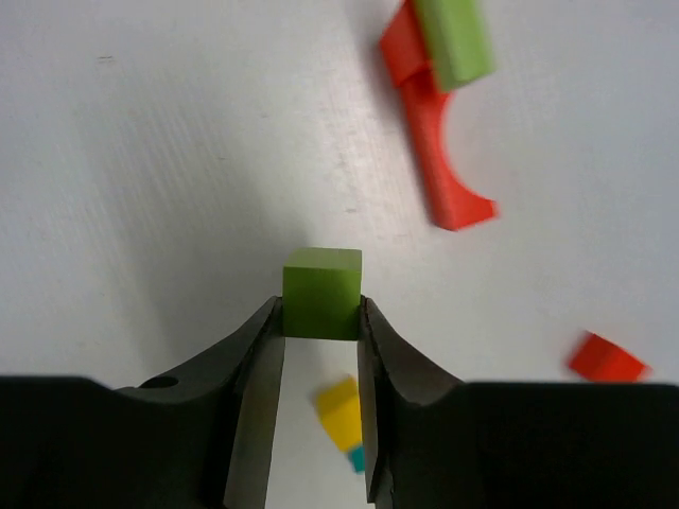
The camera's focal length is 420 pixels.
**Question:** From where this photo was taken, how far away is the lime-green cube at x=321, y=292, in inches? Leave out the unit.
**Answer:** 5.2

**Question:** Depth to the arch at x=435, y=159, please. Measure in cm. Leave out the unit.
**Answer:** 19.7

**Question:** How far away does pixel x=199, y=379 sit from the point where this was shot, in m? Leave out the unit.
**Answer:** 0.078

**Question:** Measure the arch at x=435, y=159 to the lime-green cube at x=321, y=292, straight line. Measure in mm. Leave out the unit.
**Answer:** 100

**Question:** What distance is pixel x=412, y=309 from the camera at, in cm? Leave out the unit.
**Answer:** 23.3

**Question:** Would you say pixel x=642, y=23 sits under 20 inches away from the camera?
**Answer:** Yes.

